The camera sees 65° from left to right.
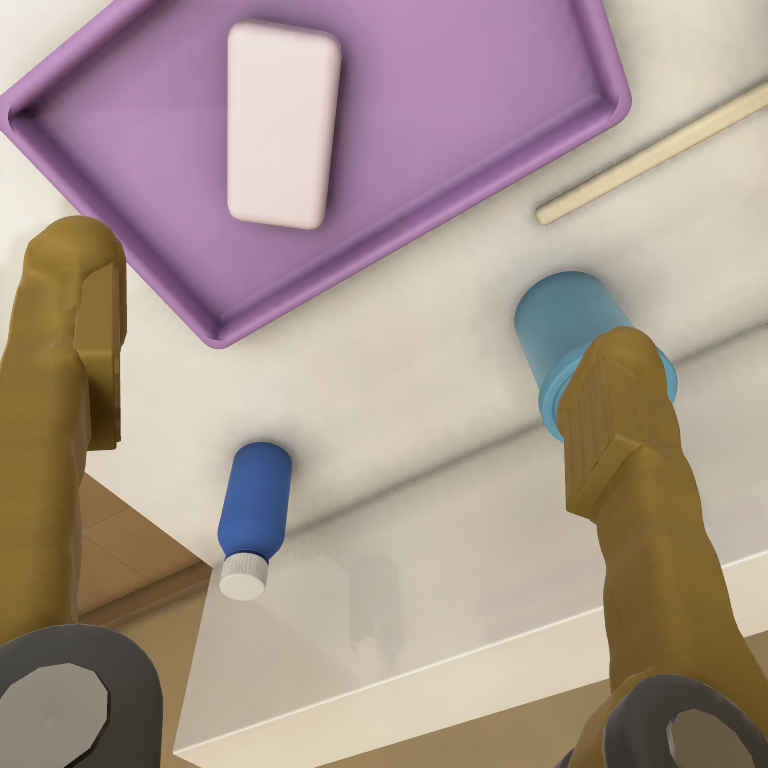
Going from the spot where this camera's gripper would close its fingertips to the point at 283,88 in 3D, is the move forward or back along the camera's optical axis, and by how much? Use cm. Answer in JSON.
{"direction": "forward", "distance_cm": 13.1}

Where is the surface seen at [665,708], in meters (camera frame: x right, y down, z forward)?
(0.031, 0.035, 0.065)

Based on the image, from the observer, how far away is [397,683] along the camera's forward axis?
0.363 m

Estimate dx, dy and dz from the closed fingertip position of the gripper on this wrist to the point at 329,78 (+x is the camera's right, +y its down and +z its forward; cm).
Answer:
(-2.0, -12.4, 13.0)

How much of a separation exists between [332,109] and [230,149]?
52mm

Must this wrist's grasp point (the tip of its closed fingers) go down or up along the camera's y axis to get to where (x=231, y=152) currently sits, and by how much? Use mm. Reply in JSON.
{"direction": "up", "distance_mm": 98}

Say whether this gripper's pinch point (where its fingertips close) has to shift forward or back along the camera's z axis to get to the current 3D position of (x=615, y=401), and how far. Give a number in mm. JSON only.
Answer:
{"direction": "back", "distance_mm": 19}

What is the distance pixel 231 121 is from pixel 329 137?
0.045m

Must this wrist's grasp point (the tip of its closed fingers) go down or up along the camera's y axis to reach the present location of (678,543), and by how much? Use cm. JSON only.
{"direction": "down", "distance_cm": 3.7}

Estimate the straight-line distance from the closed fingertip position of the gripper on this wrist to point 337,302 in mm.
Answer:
241

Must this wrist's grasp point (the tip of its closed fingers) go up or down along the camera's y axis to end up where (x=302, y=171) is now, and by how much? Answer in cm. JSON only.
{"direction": "up", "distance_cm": 9.0}

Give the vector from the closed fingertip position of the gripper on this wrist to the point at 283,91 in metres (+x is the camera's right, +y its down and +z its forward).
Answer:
(-0.041, -0.118, 0.132)

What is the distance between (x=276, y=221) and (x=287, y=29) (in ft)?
0.280

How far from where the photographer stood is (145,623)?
1.939m

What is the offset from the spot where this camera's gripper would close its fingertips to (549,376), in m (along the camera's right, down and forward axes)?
(0.090, 0.009, 0.173)

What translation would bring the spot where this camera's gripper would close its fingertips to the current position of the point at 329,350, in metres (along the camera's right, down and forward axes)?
(-0.032, -0.010, 0.258)

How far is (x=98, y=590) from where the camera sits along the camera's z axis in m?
2.029

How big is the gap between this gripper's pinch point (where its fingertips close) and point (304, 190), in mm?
183

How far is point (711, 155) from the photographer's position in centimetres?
32.7

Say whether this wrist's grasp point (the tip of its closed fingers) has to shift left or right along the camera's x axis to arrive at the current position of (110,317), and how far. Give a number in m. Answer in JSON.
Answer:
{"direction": "left", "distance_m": 0.040}
